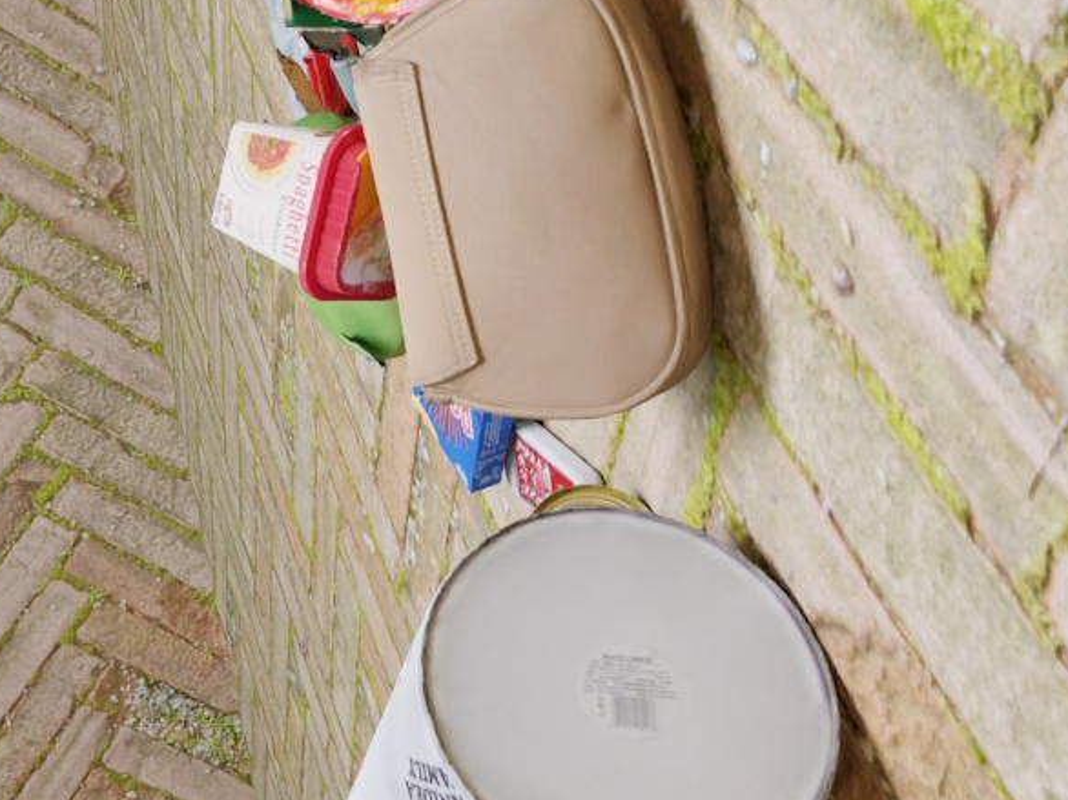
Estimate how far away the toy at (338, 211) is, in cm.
124.6
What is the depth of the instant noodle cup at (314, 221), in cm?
111.1
